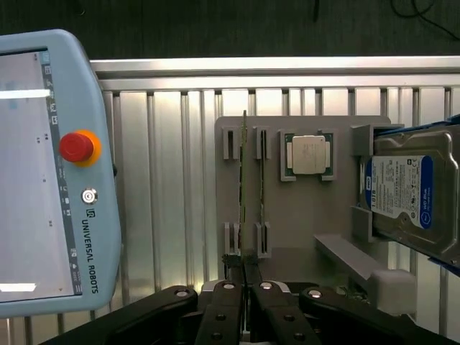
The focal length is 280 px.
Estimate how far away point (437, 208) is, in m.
0.21
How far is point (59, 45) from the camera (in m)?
0.28
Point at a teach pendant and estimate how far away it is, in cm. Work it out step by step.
Pixel: (42, 172)
Edge pixels: (60, 29), (60, 313)
Span in pixels = 313 − 29 = 284 px
Physical span ≈ 29.6 cm
Distance = focal length × physical span / span in pixels = 280 × 29.6 / 284 = 29.2 cm
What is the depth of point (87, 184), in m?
0.29
